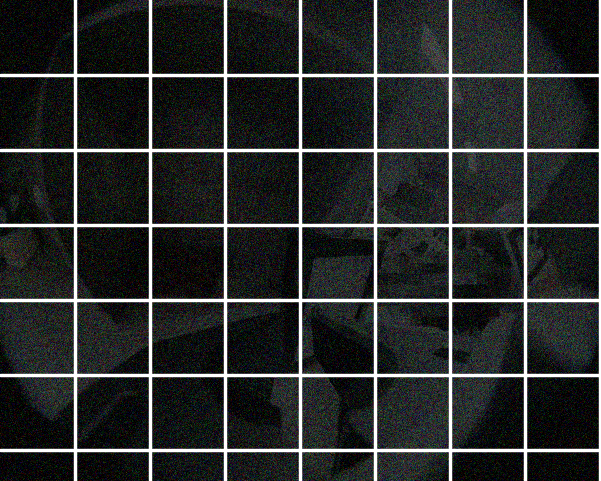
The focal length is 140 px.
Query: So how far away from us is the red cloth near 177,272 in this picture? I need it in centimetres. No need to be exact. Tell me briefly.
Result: Depth: 16 cm.
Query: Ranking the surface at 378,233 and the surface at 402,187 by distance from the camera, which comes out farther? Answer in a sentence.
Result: It would be the surface at 378,233.
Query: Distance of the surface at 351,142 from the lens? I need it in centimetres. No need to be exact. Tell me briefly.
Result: Maybe 12 cm.
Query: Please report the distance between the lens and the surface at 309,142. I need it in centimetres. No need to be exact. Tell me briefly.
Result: About 18 cm from the camera.
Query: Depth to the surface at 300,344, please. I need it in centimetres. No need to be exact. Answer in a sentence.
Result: It's roughly 11 cm from the lens.
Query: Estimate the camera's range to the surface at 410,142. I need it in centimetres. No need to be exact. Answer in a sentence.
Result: The depth is 281 cm.
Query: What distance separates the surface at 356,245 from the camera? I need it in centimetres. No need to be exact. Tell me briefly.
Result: Somewhere near 12 cm.
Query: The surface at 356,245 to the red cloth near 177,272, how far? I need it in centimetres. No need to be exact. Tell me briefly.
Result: About 23 cm apart.
